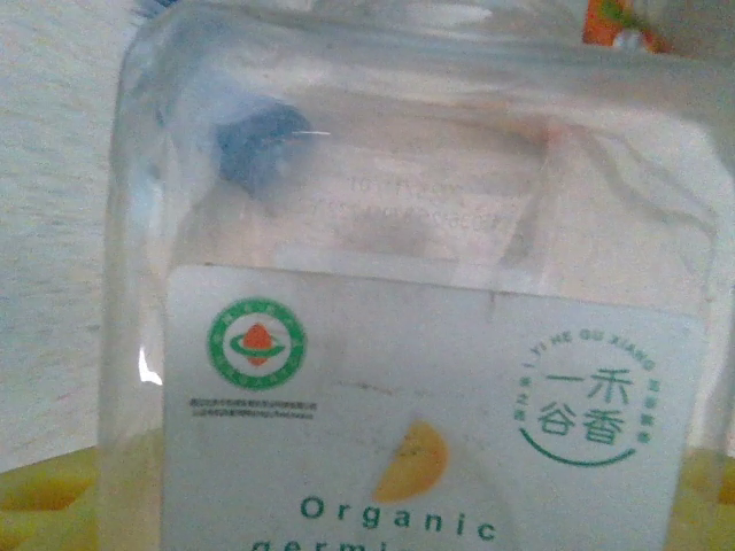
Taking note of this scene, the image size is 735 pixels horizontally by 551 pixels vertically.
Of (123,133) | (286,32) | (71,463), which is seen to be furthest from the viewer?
(123,133)

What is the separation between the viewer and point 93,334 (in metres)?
0.233

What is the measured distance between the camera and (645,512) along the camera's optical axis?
57 millimetres

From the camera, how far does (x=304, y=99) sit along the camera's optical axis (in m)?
0.179

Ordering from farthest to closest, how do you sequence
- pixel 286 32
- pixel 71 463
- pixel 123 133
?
pixel 123 133
pixel 286 32
pixel 71 463

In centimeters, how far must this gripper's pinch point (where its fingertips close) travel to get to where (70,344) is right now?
21.2

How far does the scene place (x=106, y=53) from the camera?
0.238 meters

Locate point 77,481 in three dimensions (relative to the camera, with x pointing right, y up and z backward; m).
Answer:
(-0.043, -0.030, -0.065)

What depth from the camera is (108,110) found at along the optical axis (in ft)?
0.778

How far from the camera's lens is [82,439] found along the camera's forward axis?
23.1 cm

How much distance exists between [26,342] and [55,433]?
5.0 cm

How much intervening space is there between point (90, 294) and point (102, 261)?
19 mm

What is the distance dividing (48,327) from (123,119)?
0.116 m

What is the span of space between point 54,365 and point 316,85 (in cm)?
19.7

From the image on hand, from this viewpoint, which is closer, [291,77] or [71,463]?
[71,463]

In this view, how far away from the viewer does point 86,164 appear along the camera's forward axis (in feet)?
0.776

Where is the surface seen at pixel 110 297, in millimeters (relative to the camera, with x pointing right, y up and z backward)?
(-134, -9, -231)

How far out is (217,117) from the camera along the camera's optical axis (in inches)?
6.77

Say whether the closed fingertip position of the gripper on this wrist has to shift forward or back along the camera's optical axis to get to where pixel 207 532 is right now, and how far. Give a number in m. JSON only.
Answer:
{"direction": "back", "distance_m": 0.037}

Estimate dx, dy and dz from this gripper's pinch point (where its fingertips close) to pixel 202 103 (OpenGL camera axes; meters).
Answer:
(-0.064, 0.101, -0.076)

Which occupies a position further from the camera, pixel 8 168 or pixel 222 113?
pixel 8 168

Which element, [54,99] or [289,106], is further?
[54,99]

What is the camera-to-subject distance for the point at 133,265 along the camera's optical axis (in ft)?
0.743

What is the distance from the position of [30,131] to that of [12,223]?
1.98 inches

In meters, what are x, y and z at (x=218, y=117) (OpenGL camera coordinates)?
(-0.058, 0.063, -0.172)

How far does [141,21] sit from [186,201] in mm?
126
